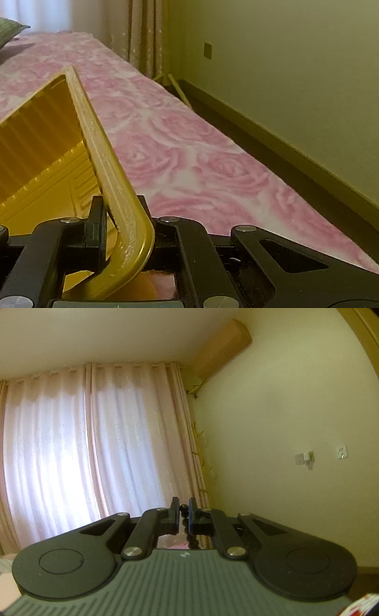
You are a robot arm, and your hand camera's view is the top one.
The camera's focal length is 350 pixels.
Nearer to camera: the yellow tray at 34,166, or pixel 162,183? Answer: The nearer one is the yellow tray at 34,166.
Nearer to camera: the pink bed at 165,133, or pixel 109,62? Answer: The nearer one is the pink bed at 165,133.
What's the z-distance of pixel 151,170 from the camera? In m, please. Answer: Roughly 0.420 m.
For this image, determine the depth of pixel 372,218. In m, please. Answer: Roughly 1.206 m from the viewpoint.
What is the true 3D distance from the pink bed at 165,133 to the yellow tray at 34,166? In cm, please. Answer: 23.2 cm
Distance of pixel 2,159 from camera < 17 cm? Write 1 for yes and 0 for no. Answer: 0
